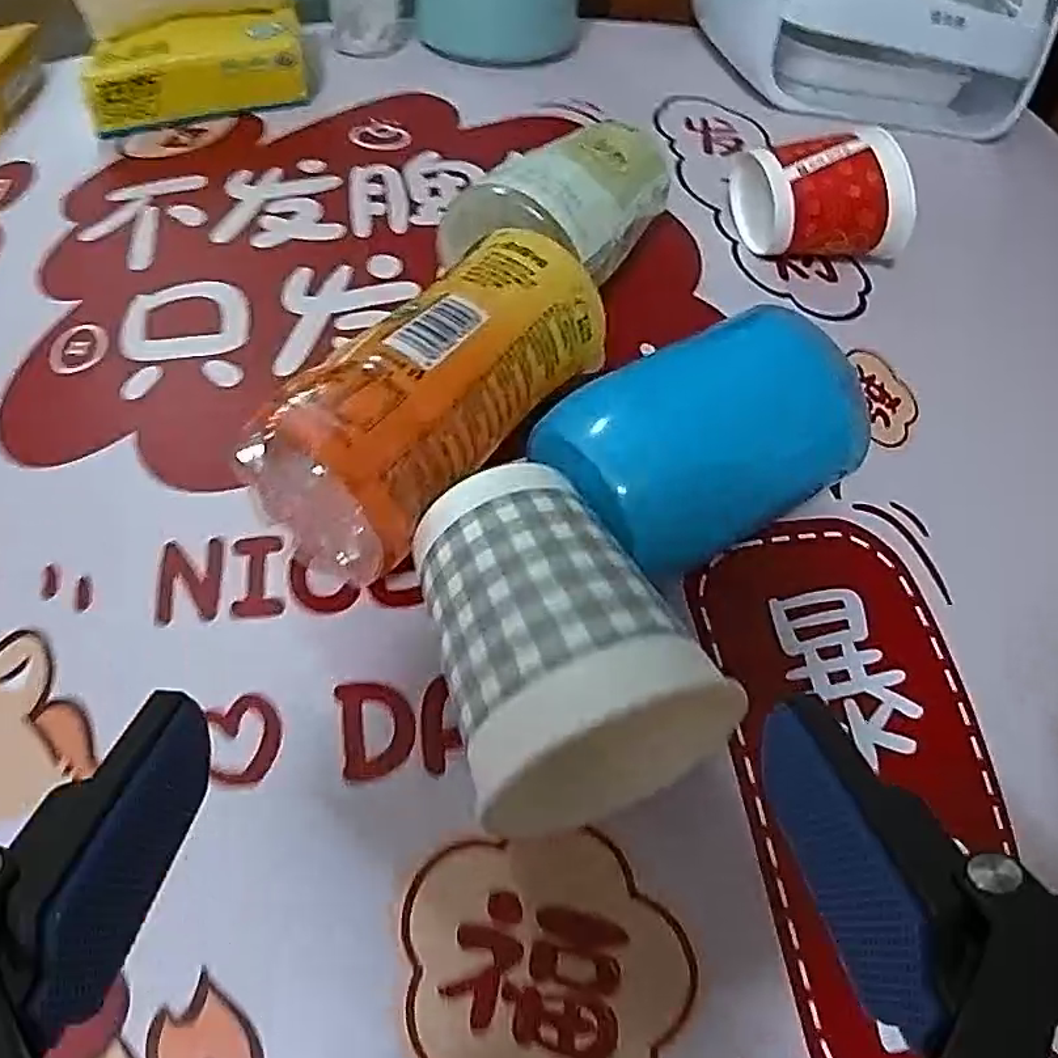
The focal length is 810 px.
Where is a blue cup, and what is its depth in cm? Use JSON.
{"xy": [697, 435], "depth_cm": 23.1}
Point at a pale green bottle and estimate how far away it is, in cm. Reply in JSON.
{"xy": [559, 199], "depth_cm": 28.5}
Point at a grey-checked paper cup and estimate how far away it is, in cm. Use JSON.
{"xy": [559, 651], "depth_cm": 17.8}
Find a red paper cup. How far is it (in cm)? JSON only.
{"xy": [824, 191], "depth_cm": 33.4}
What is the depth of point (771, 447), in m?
0.237
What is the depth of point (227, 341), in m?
0.323
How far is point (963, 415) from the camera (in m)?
0.320
